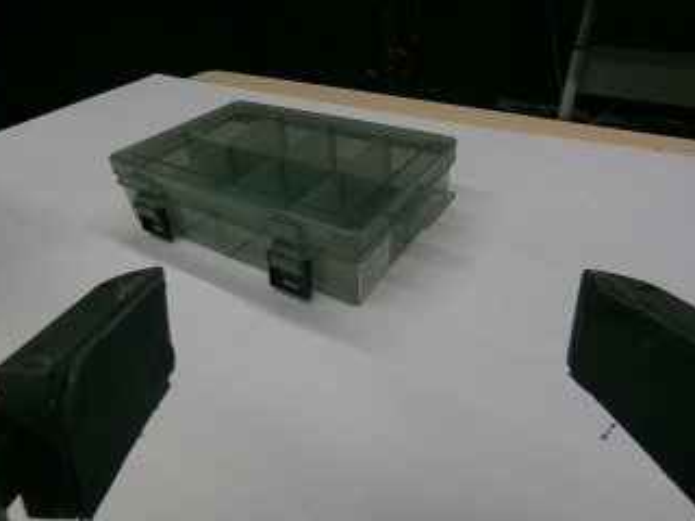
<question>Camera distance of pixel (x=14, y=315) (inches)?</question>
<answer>Approximately 10 inches.</answer>
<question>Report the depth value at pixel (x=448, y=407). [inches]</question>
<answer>Pixel (x=448, y=407) sits about 8 inches away.</answer>
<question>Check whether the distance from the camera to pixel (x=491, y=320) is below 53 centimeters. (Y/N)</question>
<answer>Y</answer>
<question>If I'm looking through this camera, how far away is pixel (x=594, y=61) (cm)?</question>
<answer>It's about 149 centimeters away.</answer>
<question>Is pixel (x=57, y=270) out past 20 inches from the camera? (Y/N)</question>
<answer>N</answer>
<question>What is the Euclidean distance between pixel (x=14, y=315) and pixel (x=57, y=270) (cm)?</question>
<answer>Around 4 centimeters, point to point.</answer>
